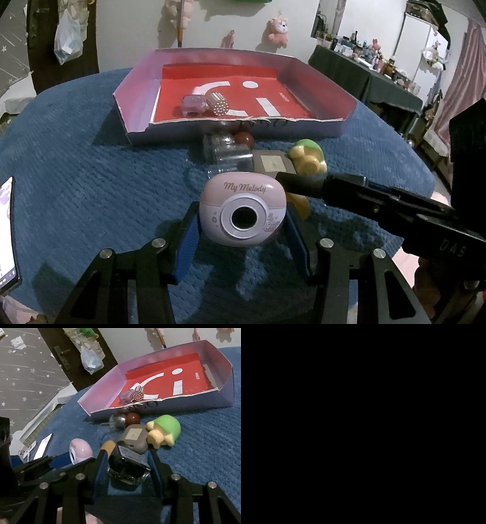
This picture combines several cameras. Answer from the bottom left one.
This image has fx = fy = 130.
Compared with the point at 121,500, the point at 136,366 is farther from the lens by 25 centimeters.
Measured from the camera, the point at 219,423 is 14 centimeters away.
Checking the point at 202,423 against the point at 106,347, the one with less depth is the point at 202,423.
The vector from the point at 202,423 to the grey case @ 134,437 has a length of 10 centimeters.
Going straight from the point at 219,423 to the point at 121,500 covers 17 centimeters.
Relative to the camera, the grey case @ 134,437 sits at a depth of 18 centimeters.
